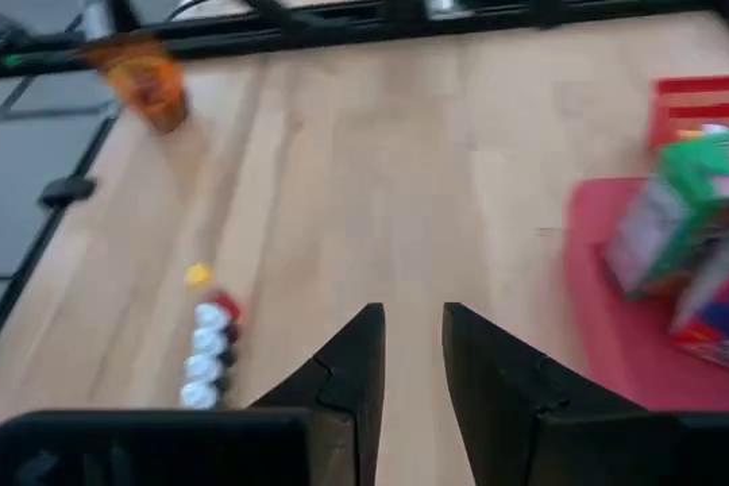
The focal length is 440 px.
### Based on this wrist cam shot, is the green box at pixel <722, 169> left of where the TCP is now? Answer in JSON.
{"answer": false}

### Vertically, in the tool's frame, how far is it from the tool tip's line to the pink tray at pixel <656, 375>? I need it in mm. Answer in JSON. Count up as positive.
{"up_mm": -127}

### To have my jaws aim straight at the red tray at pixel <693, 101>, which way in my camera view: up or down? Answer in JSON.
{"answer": "up"}

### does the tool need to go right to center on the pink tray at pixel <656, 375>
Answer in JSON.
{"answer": true}

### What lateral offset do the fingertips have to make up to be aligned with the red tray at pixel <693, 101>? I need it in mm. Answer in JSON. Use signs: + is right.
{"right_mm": 268}

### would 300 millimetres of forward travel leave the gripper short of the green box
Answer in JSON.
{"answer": false}

